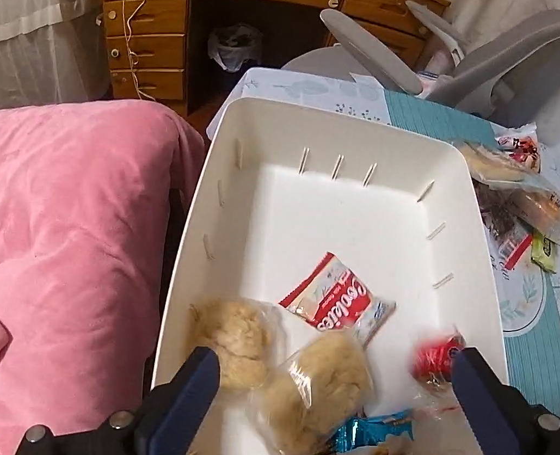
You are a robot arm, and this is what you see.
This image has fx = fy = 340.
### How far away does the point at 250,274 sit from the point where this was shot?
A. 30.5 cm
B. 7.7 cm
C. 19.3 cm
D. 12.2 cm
A. 30.5 cm

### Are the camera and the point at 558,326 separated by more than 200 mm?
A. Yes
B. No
A. Yes

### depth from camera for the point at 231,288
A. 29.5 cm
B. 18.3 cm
A. 29.5 cm

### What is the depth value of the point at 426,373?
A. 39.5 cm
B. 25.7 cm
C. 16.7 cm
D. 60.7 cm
B. 25.7 cm

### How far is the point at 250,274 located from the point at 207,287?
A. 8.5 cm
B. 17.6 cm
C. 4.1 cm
C. 4.1 cm

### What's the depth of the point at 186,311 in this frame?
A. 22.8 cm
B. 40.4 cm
A. 22.8 cm

